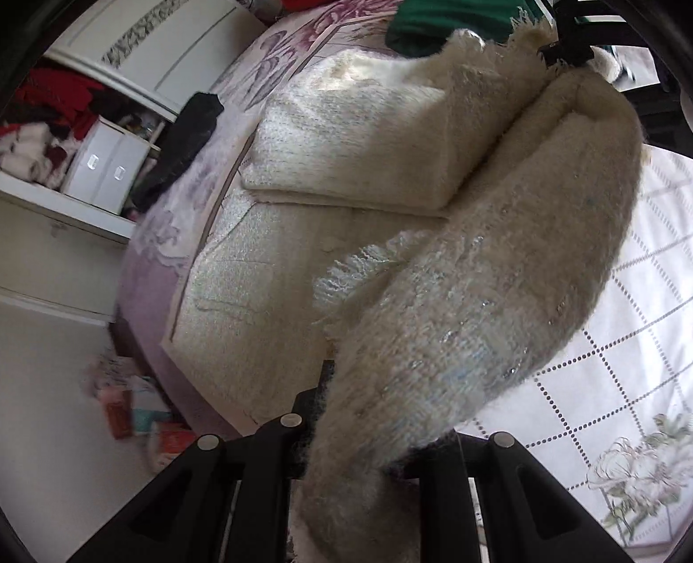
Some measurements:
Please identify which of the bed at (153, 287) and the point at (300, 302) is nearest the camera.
The point at (300, 302).
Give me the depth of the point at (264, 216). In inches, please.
13.1 in.
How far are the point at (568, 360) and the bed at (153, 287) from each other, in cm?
67.1 cm.
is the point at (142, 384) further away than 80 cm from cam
Yep.
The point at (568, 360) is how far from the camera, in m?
0.131 m.
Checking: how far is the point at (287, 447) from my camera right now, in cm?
6.6 cm.
